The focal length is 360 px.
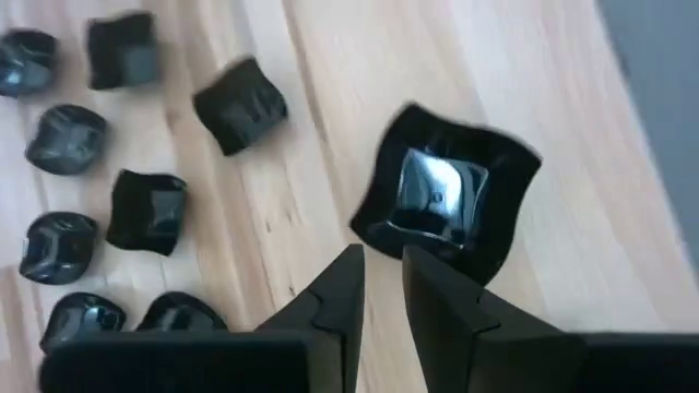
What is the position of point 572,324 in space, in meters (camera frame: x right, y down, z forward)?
(0.165, 0.088, 0.251)

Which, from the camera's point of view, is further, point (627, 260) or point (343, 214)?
point (343, 214)

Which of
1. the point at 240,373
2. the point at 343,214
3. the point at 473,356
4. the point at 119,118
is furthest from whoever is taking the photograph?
the point at 119,118

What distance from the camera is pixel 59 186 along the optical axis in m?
0.446

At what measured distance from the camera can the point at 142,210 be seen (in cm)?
40.2

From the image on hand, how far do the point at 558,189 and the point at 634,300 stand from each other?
0.307 feet

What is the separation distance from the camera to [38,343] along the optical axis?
415 mm

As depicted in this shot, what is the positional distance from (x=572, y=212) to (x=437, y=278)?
0.229 metres

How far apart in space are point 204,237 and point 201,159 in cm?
9.3

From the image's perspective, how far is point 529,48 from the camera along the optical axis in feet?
0.967

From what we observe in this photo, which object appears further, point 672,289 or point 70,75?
point 70,75

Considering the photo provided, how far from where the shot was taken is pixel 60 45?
0.470 m

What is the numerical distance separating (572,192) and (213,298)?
367 millimetres

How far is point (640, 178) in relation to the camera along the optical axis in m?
0.263

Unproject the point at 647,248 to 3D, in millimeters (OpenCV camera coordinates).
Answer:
(221, 33, 255)

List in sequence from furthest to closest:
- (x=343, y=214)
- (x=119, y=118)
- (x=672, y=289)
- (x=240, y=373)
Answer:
1. (x=119, y=118)
2. (x=343, y=214)
3. (x=672, y=289)
4. (x=240, y=373)

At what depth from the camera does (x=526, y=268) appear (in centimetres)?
25.8

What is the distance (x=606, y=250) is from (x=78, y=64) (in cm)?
62.2

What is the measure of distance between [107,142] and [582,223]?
1.703 ft

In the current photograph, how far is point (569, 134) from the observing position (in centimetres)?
27.2

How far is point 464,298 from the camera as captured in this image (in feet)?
0.233

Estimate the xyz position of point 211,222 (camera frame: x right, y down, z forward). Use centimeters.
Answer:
(-15.4, 2.3, 41.1)

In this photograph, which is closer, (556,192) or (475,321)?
(475,321)
